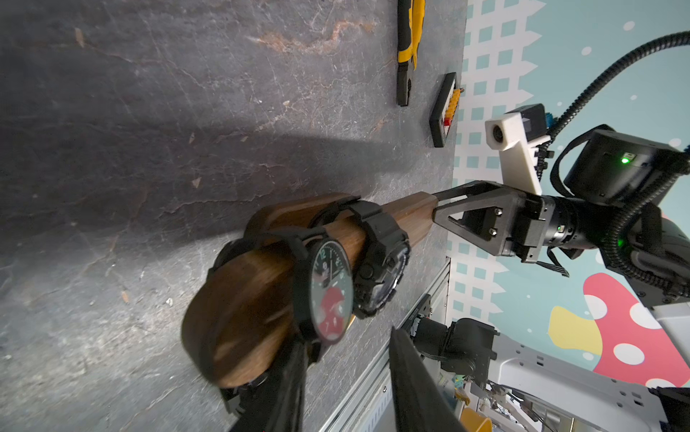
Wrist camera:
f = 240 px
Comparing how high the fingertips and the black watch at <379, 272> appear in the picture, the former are lower.
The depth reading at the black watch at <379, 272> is 13.6 cm.
